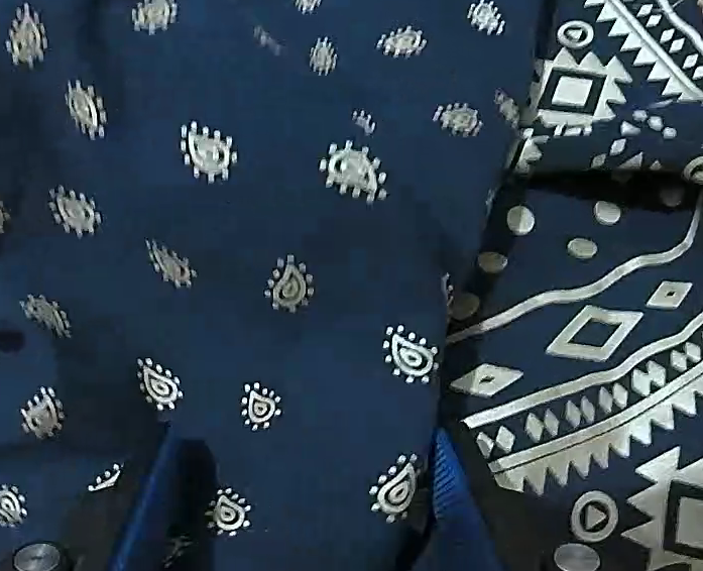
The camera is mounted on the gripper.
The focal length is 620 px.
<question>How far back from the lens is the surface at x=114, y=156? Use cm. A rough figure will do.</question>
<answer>13 cm.</answer>
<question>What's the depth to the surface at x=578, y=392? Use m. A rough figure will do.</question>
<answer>0.13 m.</answer>
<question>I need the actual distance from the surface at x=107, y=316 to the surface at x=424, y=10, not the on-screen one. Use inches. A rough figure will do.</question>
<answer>5 in.</answer>
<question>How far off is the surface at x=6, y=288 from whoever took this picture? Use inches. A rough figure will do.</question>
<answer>5 in.</answer>
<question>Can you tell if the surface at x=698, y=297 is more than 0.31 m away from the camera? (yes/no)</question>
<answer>No.</answer>
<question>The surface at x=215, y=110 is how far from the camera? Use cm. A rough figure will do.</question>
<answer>13 cm.</answer>
